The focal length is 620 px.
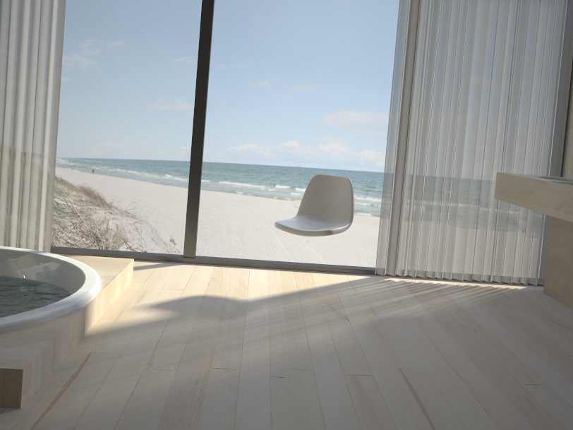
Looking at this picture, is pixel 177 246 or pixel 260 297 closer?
pixel 260 297

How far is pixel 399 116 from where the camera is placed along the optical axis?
4.00 meters

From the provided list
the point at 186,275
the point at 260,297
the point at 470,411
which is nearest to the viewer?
the point at 470,411

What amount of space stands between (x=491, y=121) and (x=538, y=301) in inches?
46.9

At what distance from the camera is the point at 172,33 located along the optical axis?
13.7 m

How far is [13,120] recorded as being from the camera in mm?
3965

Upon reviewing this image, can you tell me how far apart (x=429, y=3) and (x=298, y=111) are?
10.4 meters

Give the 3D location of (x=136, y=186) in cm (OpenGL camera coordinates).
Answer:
(-332, 64, -1402)

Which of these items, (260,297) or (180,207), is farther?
(180,207)

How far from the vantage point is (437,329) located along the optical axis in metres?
3.15

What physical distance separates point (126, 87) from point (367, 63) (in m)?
5.38

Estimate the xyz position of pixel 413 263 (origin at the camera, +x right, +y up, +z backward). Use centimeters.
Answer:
(84, -32, -415)

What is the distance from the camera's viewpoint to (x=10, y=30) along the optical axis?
3840mm

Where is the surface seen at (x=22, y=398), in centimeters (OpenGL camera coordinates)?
(-82, -57, -204)

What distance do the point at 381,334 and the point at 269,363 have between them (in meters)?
0.70

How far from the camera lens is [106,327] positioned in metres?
2.84

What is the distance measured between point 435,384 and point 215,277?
178 centimetres

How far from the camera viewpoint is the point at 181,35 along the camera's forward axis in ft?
45.1

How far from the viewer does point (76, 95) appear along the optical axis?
522 inches

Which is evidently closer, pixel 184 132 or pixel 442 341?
pixel 442 341

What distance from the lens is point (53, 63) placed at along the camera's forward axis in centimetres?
392

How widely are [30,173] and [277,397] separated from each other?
249cm

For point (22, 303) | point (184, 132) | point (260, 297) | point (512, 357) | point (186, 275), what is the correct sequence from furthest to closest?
point (184, 132) → point (186, 275) → point (260, 297) → point (22, 303) → point (512, 357)
